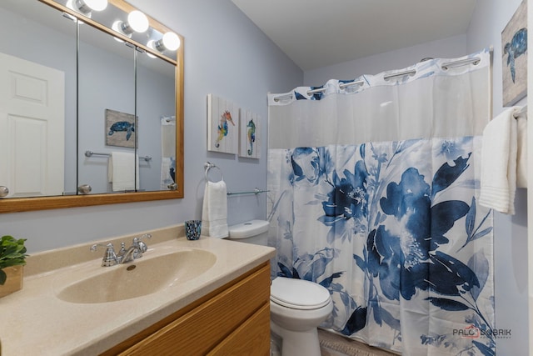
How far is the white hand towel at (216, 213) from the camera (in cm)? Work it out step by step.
Edges: (215, 182), (215, 238)
Physical size ≈ 33.4 cm
Apparent size = 238 − 182 = 56 px
Focal length ≈ 240 px
Distance = focal length × physical size / apparent size = 240 × 33.4 / 56 = 143.1 cm
